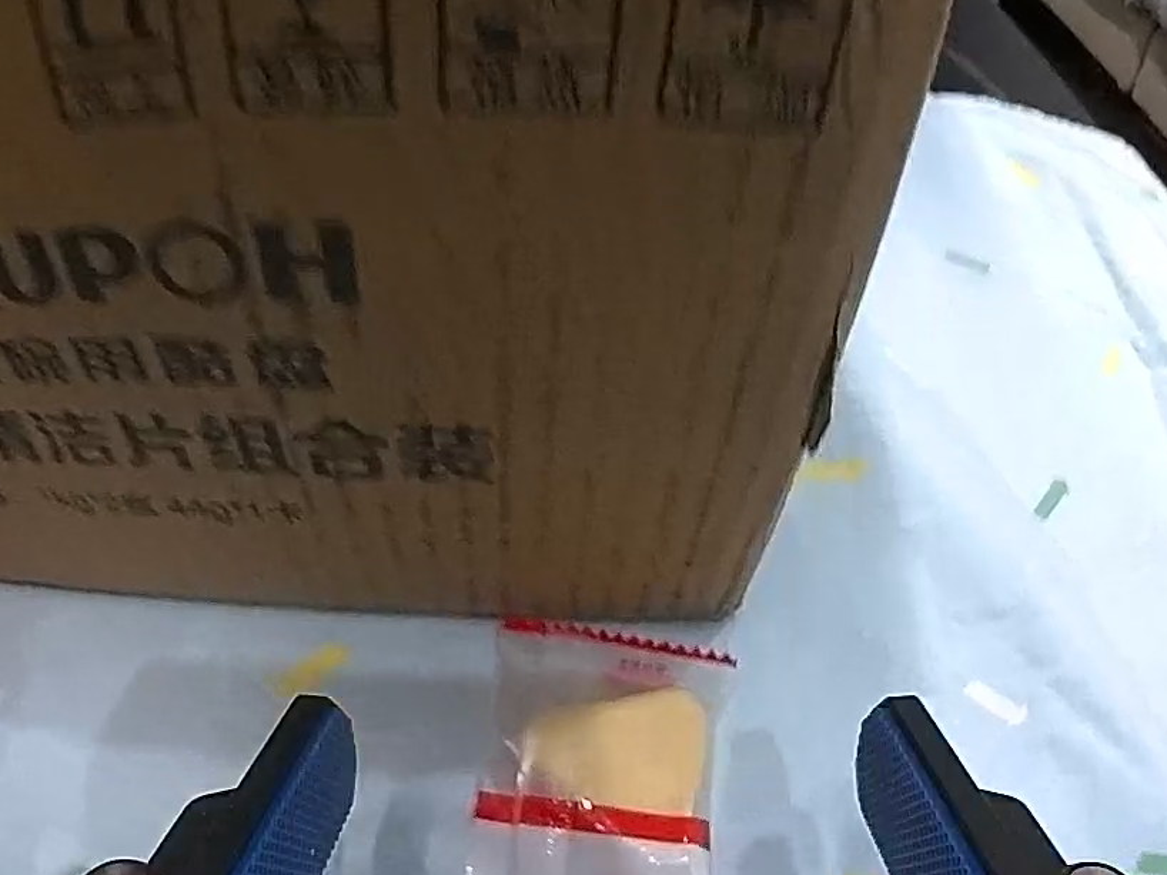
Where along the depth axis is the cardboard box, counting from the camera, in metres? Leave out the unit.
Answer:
0.083
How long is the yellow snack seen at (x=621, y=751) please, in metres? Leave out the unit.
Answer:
0.031
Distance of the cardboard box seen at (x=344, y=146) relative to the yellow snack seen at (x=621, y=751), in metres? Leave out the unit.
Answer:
0.105
